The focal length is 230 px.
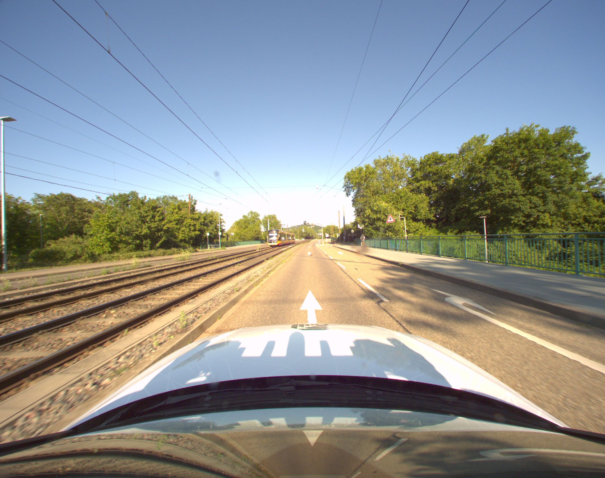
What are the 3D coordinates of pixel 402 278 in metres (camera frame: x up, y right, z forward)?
(-1.51, 3.61, 8.52)

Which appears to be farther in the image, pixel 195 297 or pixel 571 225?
pixel 571 225

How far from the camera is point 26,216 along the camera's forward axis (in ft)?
127

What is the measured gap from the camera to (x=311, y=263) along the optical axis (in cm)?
1385

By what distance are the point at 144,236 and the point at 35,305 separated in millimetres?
20031

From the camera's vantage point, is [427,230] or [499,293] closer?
[499,293]

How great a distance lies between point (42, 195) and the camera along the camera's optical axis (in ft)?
150

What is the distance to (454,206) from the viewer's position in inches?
1703

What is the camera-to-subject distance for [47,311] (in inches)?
213

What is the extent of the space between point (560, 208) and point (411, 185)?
21145 millimetres

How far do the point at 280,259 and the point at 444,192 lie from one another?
118 feet

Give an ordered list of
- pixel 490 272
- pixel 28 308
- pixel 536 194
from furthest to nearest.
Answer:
pixel 536 194 → pixel 490 272 → pixel 28 308

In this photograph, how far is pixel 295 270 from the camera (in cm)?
1114

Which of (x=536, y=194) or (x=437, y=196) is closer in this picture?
(x=536, y=194)

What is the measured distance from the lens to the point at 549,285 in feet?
19.4

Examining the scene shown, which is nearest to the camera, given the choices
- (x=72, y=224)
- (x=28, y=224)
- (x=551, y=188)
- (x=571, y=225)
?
(x=551, y=188)

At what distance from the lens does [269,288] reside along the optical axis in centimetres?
709

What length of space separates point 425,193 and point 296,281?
39730 millimetres

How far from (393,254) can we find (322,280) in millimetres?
11370

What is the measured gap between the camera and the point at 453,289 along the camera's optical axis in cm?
655

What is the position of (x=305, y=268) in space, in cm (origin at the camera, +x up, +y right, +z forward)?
(-157, -8, 1147)

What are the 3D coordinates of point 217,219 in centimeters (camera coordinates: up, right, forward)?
(371, -1876, 4747)

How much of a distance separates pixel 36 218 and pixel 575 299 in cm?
6133
